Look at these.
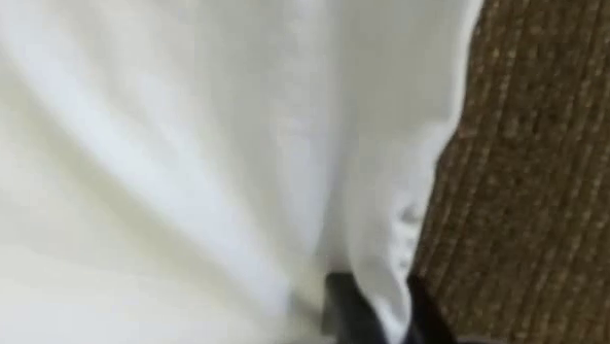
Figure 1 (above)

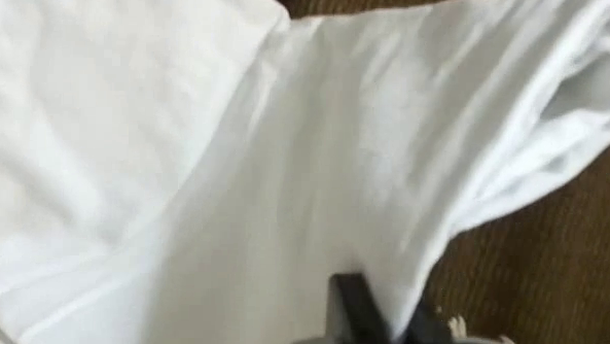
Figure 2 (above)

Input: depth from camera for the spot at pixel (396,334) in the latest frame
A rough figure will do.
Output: about 15 cm
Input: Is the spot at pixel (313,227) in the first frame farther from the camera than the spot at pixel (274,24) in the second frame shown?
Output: no
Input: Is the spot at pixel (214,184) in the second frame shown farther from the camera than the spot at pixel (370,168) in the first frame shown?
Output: yes
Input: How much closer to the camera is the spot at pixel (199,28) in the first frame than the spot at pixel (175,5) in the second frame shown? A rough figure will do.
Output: 11 cm
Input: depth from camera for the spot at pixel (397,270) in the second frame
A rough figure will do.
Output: about 15 cm
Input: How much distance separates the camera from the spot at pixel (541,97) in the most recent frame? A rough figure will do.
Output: about 16 cm
